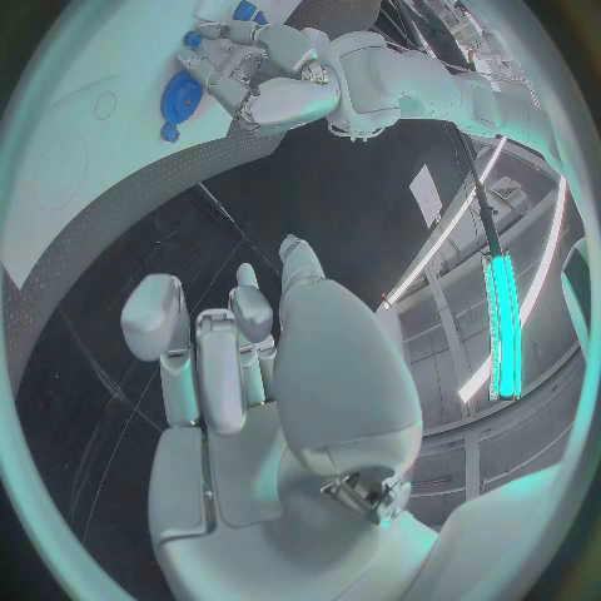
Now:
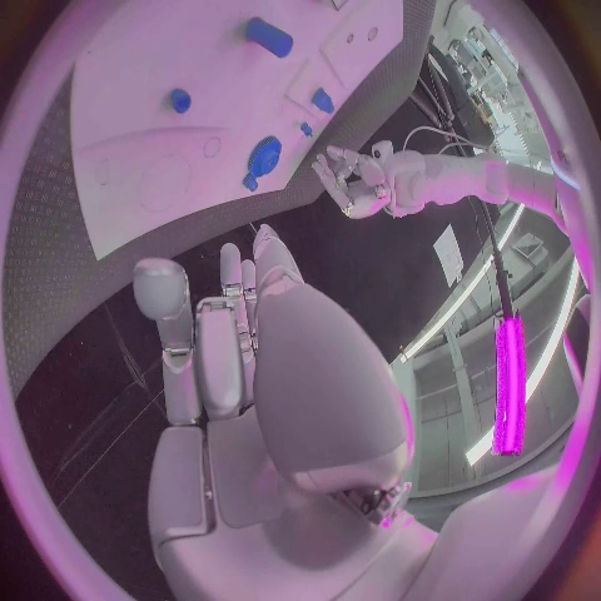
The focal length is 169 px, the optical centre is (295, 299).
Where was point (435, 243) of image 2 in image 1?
[410, 184]
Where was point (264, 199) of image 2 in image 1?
[203, 153]
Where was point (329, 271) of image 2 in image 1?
[300, 225]
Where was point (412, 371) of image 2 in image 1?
[396, 315]
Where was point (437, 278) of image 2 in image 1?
[415, 220]
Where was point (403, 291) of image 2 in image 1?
[381, 236]
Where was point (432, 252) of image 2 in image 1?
[409, 193]
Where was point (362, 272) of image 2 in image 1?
[335, 221]
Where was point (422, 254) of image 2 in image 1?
[398, 197]
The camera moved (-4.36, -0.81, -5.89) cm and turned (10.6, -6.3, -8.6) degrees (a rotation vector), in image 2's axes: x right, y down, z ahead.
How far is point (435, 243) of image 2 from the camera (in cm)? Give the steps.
In image 1: (410, 184)
Lens distortion: too large to triangulate
Depth: about 85.5 cm
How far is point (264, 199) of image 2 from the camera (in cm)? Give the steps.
In image 1: (203, 153)
Lens distortion: too large to triangulate
Depth: about 36.6 cm
